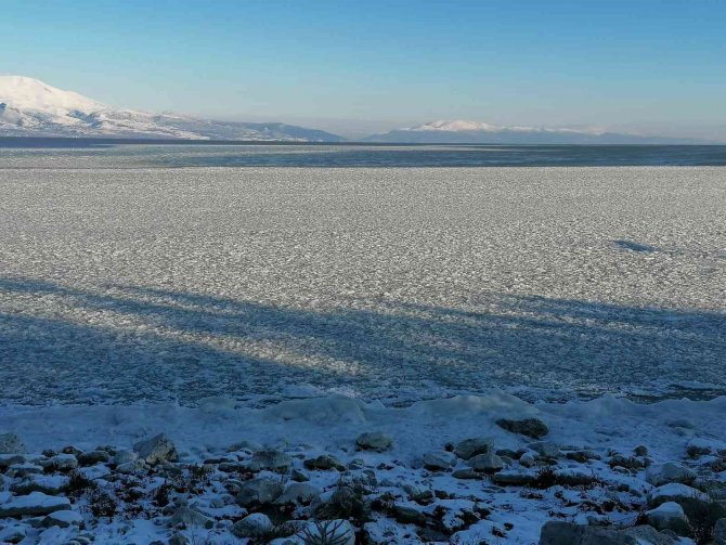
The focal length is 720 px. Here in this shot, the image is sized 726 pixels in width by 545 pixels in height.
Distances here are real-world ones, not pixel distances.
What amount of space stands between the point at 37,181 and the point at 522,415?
24.2 meters

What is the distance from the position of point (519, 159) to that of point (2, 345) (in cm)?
4622

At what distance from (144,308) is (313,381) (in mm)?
3073

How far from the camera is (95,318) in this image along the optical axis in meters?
7.82

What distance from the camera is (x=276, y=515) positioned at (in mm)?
3768

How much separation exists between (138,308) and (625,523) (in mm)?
6101

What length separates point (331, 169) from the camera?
3503cm

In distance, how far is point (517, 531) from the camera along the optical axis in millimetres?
3600

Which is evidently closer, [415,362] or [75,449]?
[75,449]

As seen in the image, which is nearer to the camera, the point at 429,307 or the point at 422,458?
the point at 422,458

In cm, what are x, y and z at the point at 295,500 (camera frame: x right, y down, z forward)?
(-37, 123, 388)

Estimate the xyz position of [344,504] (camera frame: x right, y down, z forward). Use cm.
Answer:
(-10, 120, 372)

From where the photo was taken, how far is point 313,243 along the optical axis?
42.3 feet

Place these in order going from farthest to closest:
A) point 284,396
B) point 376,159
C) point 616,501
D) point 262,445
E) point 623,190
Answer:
point 376,159, point 623,190, point 284,396, point 262,445, point 616,501

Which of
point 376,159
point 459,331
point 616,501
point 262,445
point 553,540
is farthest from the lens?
point 376,159

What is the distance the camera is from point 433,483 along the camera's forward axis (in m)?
4.18

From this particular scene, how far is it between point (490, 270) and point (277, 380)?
5.29m

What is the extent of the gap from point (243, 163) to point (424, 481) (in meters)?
37.1

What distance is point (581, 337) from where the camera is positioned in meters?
7.41

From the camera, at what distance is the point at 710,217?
16953 millimetres

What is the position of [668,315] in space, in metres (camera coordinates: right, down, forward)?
(3.45, 0.49, 8.16)

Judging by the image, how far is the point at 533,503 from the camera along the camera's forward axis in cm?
395

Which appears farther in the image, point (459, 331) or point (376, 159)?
point (376, 159)
